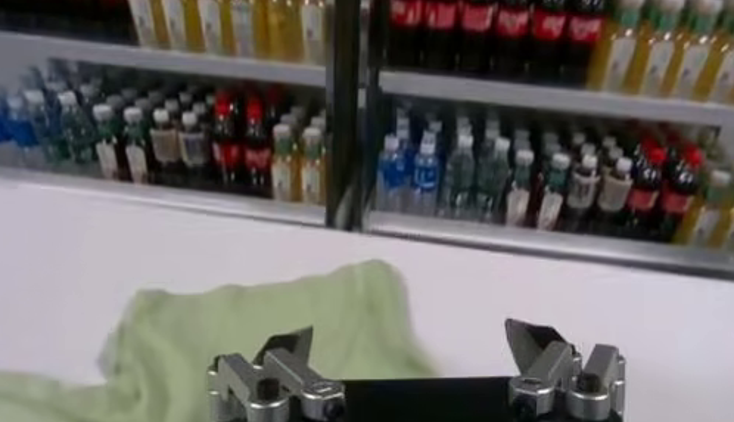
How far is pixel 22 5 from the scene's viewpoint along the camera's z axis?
1108mm

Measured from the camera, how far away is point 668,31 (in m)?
0.912

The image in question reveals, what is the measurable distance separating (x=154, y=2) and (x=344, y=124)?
47.0 centimetres

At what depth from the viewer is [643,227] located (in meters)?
1.074

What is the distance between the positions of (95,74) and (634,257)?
4.697ft

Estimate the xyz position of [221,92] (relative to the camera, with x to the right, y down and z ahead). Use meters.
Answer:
(-0.348, -0.285, 1.217)

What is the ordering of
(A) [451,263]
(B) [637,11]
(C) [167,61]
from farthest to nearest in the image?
(C) [167,61] → (B) [637,11] → (A) [451,263]

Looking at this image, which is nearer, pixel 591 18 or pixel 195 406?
pixel 195 406

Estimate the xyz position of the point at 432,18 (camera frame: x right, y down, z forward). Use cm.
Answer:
(13.2, -38.1, 97.8)

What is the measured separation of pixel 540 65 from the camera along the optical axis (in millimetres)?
994

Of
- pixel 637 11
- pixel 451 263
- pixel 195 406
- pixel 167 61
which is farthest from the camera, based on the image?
pixel 167 61

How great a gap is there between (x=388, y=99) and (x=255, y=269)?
0.913 m

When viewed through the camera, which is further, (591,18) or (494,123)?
(494,123)

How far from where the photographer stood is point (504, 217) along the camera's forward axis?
1120mm

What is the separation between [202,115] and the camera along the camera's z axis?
3.901 feet

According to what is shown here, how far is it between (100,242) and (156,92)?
3.387ft

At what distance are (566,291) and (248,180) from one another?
97.3 centimetres

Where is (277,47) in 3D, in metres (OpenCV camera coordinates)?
(-0.187, -0.344, 1.064)

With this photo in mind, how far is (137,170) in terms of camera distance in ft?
3.984

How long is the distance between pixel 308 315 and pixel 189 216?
15.1 centimetres

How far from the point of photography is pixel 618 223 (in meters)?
1.083

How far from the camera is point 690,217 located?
1039 millimetres
